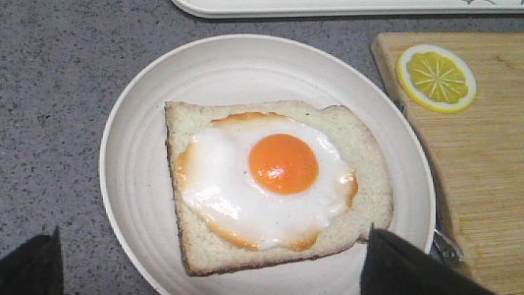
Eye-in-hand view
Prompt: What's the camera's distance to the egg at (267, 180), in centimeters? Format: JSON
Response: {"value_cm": 27.8}

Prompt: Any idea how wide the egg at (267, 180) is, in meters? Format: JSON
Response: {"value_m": 0.089}

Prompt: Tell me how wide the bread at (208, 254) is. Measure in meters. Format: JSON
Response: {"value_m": 0.135}

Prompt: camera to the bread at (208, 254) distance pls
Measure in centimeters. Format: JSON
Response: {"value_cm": 26.1}

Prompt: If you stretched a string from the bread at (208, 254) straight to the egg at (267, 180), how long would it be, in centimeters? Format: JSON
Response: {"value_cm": 5.4}

